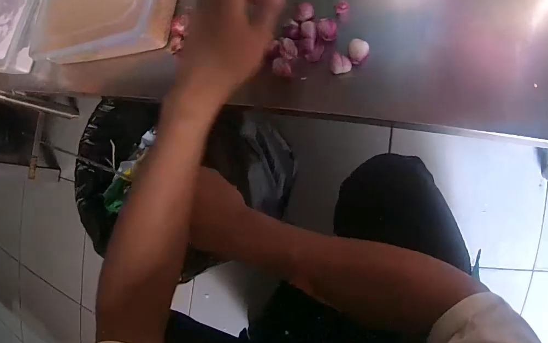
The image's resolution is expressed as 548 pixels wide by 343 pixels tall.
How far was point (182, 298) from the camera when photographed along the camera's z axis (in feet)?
2.581

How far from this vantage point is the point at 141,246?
269 millimetres

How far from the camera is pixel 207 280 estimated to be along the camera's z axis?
785mm

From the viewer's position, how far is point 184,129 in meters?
0.263

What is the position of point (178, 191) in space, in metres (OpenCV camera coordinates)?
(-0.079, 0.018, 0.272)

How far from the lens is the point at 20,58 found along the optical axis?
1.637ft

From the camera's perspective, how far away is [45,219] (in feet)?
3.264

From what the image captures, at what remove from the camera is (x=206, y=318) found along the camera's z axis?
2.613 ft

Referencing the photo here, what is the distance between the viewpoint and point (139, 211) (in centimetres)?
26.9

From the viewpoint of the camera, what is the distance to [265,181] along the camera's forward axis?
1.552ft
